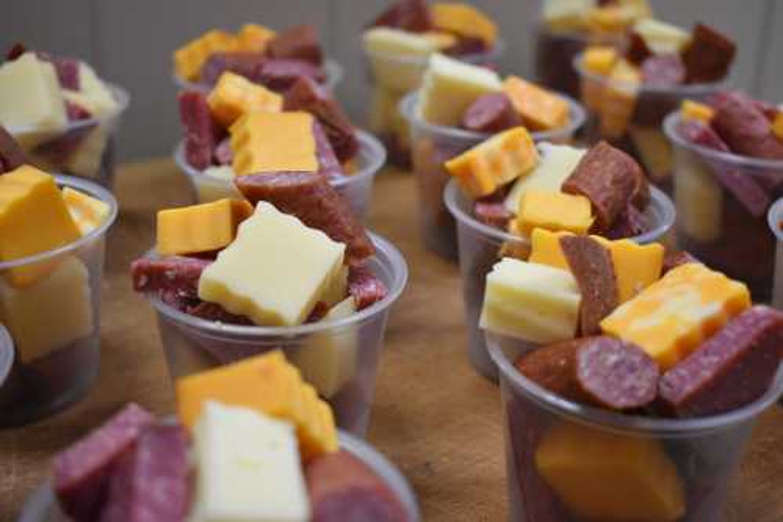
[request] I need the length of the clear plastic cup at <351, 444>. Give it in meters.
[reply] 0.080
[request] What size is the bright orange cheddar block at <262, 397> along its longest edge? Give it in meters.
[reply] 0.033
[request] Compute the real length of the yellow cheese cube at <678, 312>. Give it in meters.
[reply] 0.034
[request] Give me the longest visible dimension of the cured meat piece at <310, 207>. Give it in meters.
[reply] 0.041
[request] will need to grip the cheese cube with rounded edge at <273, 270>, how wide is it
Give it in meters.
[reply] 0.030
[request] For a two-finger grasp, how wide is the snack cup filled with cheese and meat at <276, 286>? Give it in meters.
[reply] 0.062
